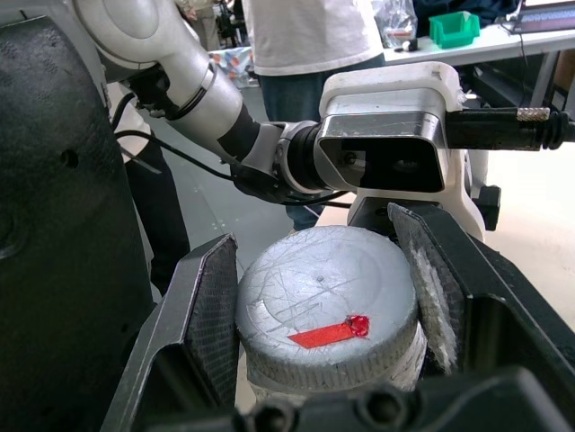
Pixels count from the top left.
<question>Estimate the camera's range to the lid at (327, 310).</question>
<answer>Approximately 0.082m.</answer>
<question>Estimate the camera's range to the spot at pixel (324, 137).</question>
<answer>Approximately 0.131m.</answer>
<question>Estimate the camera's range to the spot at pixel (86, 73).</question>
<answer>Approximately 0.215m.</answer>
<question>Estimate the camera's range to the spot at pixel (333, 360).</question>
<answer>Approximately 0.073m.</answer>
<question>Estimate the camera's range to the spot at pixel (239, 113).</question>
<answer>Approximately 0.322m.</answer>
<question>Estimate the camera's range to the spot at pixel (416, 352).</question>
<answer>Approximately 0.078m.</answer>
